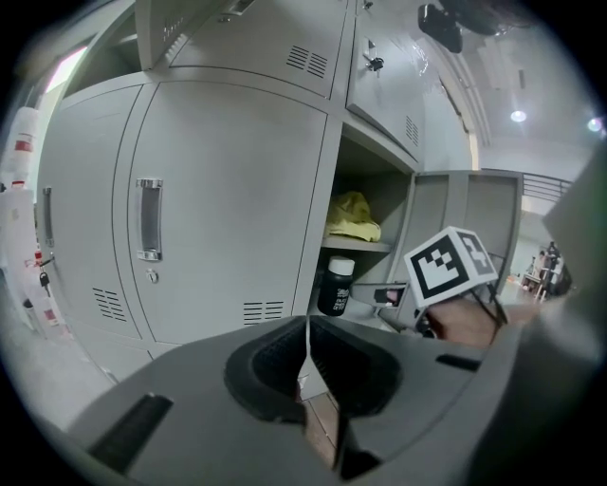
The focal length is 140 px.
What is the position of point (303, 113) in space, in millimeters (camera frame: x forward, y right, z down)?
(166, -4, -191)

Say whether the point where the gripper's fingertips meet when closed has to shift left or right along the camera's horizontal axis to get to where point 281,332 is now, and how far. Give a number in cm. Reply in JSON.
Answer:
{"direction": "left", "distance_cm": 2.2}

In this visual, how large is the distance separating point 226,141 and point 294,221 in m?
0.140

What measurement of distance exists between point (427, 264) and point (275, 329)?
0.159 meters

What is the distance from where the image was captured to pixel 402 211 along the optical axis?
1.183ft

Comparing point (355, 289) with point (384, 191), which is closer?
point (355, 289)

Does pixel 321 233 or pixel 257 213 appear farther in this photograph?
pixel 321 233

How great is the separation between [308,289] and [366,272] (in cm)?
32.4

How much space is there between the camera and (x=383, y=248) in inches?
14.98

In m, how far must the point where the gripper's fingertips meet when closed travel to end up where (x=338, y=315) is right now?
0.301

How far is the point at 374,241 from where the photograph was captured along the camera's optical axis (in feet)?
1.305

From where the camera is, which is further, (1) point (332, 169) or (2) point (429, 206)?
(2) point (429, 206)

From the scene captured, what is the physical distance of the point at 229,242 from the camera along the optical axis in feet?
0.576

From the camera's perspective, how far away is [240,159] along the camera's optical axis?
15.5 centimetres

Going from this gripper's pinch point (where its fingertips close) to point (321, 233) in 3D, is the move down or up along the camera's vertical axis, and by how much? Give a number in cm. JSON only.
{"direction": "up", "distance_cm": 7.1}

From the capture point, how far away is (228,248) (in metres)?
0.176

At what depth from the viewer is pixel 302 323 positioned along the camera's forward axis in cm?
9.4

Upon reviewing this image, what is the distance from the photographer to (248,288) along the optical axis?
20.0cm

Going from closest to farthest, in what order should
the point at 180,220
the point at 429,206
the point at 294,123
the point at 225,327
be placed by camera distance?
the point at 180,220
the point at 294,123
the point at 225,327
the point at 429,206

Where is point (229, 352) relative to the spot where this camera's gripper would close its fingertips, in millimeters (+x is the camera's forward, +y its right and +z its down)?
(-58, -43, -4)

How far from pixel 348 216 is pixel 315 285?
0.843ft

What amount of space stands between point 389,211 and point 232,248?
0.447 meters

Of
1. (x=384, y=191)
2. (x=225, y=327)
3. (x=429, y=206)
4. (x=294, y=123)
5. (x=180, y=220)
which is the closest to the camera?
(x=180, y=220)

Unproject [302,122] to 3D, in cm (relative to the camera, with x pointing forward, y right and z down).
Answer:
(16.9, -0.5, -17.5)

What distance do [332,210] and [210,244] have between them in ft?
1.178

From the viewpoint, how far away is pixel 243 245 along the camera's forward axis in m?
0.183

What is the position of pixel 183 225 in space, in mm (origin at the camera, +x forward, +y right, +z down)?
(146, -153, -23)
